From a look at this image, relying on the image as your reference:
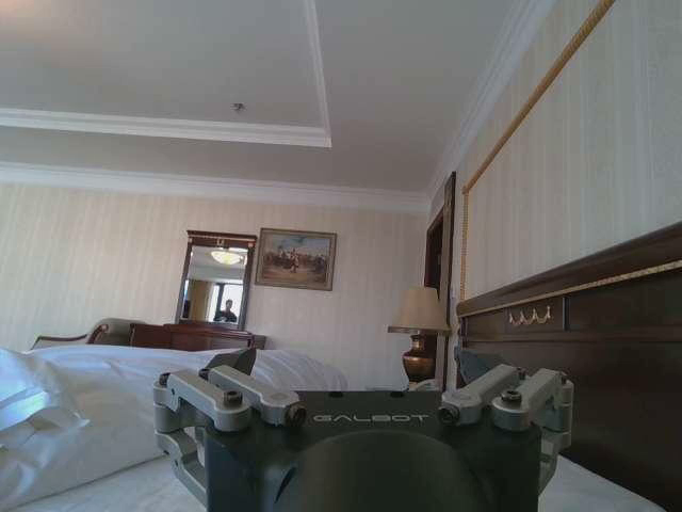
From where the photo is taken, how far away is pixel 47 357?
1.142 m

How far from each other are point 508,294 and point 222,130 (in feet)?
9.088

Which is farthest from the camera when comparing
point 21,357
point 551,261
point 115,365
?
point 551,261

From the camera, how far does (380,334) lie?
162.06 inches

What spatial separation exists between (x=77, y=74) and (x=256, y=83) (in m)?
1.300

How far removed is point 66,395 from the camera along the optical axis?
0.823 metres

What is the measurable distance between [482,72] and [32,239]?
4.695 meters

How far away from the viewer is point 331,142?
3.434 m

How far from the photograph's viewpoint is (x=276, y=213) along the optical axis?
441.0 cm

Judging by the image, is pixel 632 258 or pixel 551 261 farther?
pixel 551 261

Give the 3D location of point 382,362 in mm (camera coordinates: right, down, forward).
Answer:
(445, 1008, 4062)

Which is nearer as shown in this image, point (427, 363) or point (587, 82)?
point (587, 82)

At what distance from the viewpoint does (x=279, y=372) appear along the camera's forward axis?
5.640ft

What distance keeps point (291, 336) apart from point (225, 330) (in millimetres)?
650

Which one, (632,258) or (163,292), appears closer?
(632,258)

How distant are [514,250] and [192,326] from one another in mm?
3303

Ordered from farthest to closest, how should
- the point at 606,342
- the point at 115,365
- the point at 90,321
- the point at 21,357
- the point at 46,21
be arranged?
the point at 90,321 > the point at 46,21 > the point at 115,365 > the point at 606,342 > the point at 21,357

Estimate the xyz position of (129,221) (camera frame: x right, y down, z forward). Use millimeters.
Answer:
(-2221, -399, 4462)

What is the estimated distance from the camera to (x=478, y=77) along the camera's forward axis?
2.431m

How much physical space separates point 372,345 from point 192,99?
268.8 cm

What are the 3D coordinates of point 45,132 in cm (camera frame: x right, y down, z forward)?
(-261.1, -112.8, 371.0)

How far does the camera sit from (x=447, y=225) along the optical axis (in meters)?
3.247

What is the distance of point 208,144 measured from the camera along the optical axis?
365.6 cm
